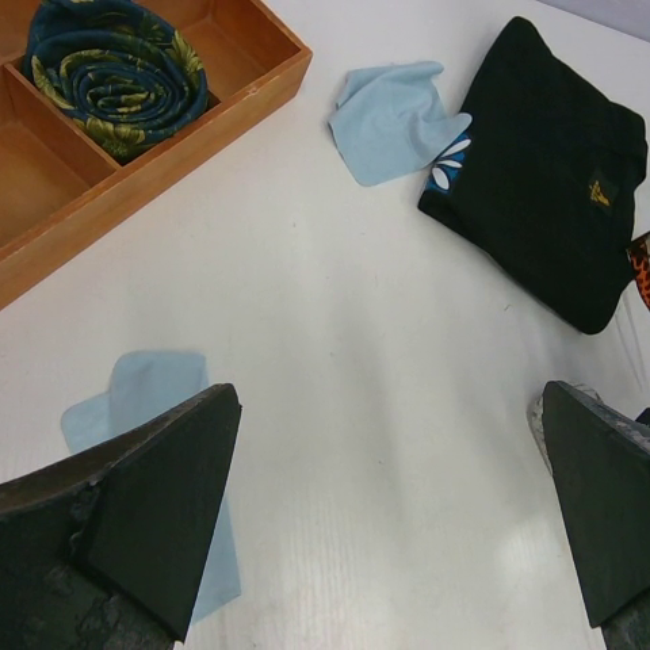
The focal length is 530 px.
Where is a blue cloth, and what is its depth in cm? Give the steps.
Location: (392, 127)
Edges: (382, 67), (416, 170)
Size in the image = sqrt((416 - 382)^2 + (170 - 67)^2) = 108 px
True size: about 9.8 cm
Depth = focal length * true size / size in the image = 530 * 9.8 / 108 = 48.1 cm
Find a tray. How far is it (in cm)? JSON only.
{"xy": [39, 190], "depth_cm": 31.3}
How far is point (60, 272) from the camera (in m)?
0.31
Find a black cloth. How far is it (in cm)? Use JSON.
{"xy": [542, 183], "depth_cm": 48.7}
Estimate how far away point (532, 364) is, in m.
0.44
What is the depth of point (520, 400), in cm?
42.5
